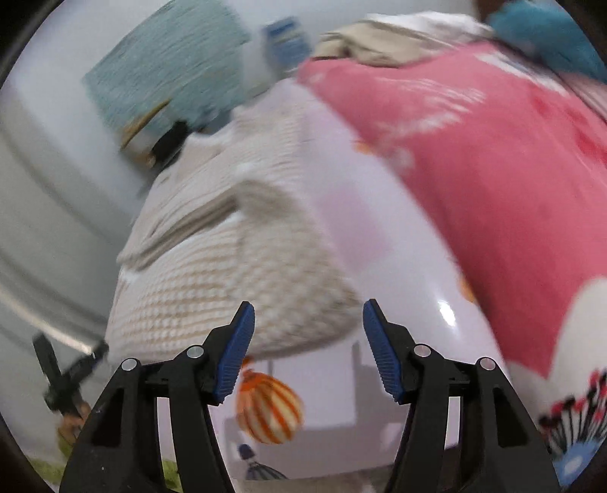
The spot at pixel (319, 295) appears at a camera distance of 16.2 cm.
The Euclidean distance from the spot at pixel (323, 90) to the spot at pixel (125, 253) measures 54.2 cm.
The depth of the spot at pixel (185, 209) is 31.8 cm.
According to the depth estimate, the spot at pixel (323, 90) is 42.3 cm from the camera.
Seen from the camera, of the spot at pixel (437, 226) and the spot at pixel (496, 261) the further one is the spot at pixel (437, 226).
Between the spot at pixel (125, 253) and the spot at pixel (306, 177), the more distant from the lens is the spot at pixel (125, 253).
